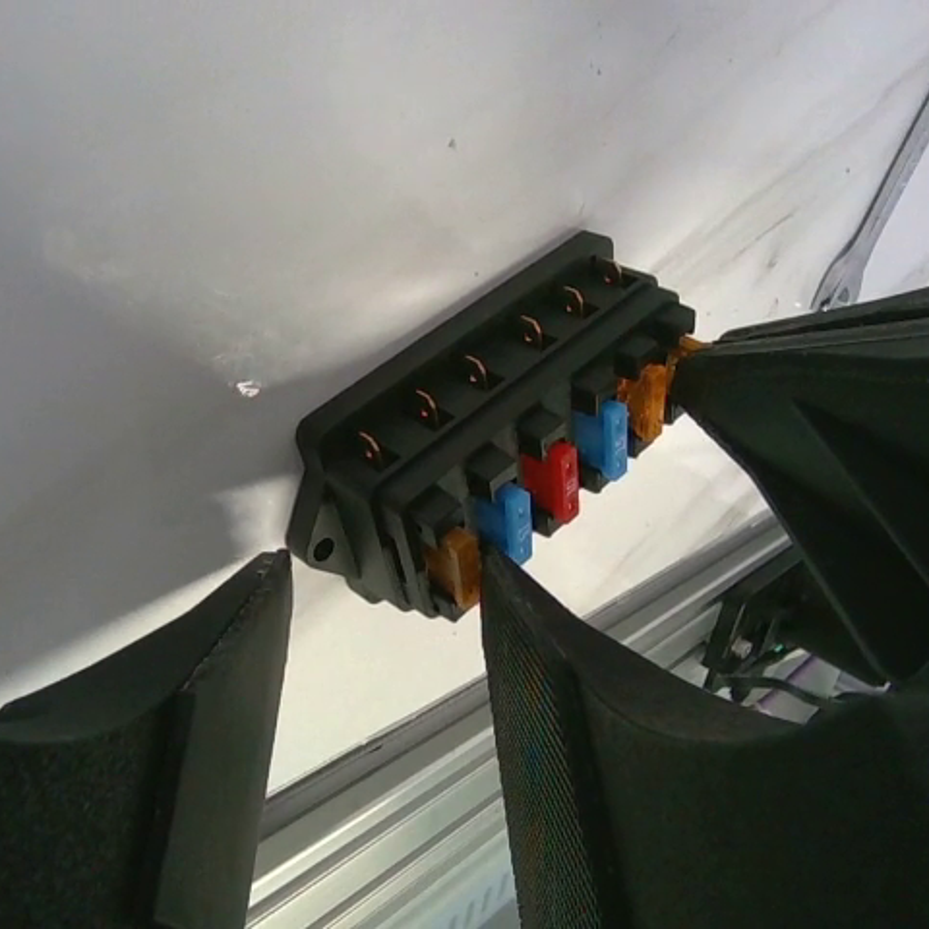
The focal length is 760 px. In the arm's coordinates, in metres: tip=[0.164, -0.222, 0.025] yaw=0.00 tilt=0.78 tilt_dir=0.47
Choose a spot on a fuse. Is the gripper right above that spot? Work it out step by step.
Fuse: pixel (550, 479)
Spot straight below the gripper: (325, 538)
Error right in the image ~ 0.040 m
Error up in the image ~ 0.010 m
Image right, in the arm's axes = (cos(yaw), sin(yaw)) = (cos(0.00), sin(0.00)) = (1.000, 0.000)
Image up, in the arm's axes = (-sin(yaw), cos(yaw)) = (0.000, 1.000)
Move = error right * image right + error up * image up = 0.040 * (1.000, 0.000) + 0.010 * (0.000, 1.000) = (0.040, 0.010) m
Goal = tip + move = (0.164, -0.222) + (0.040, 0.010) = (0.204, -0.212) m
Length of the move = sqrt(0.040**2 + 0.010**2) = 0.041 m
Lined up (within 0.02 m)? 0.041 >= 0.02, so no
